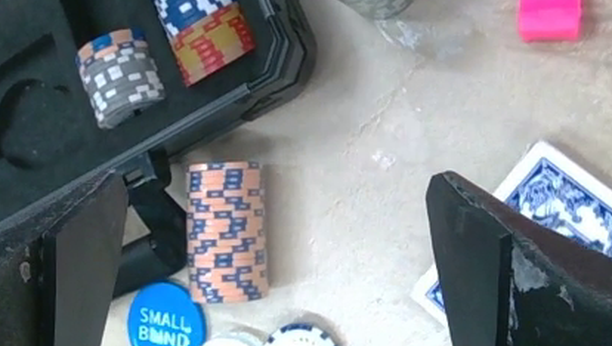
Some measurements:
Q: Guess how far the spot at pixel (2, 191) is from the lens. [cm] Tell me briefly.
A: 36.4 cm.
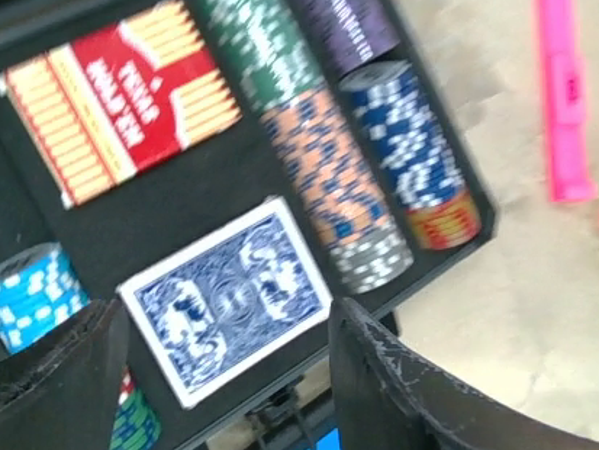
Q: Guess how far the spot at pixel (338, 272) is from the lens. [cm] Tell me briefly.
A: 32.8 cm.
